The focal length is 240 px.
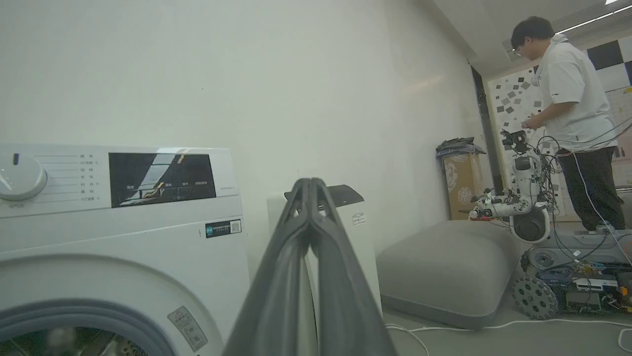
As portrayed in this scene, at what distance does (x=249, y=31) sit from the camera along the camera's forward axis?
1108mm

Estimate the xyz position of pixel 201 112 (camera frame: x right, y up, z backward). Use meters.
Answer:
(-0.421, 0.223, -0.910)

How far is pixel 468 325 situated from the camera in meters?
0.961

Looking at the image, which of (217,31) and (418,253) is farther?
(418,253)

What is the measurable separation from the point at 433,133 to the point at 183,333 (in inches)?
91.15

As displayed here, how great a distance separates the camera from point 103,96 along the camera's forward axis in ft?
2.360

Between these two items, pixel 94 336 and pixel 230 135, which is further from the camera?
pixel 230 135

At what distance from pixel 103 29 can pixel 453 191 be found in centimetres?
237.3

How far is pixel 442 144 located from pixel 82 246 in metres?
2.365

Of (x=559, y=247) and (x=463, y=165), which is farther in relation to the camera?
(x=463, y=165)

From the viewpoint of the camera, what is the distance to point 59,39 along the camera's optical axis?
0.667 m

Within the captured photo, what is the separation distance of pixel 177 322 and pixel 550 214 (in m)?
1.498

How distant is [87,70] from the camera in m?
0.700

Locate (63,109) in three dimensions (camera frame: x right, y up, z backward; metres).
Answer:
(-0.705, 0.178, -0.650)

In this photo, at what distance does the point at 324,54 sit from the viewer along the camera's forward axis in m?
1.413

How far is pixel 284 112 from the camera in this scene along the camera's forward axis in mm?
1158

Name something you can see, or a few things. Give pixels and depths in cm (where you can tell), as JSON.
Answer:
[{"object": "person", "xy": [572, 113]}, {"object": "washing machine", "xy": [148, 238], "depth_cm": 35.1}, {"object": "grey cushion", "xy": [444, 267], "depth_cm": 103.5}]

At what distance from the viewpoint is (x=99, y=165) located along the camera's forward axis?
33.6cm
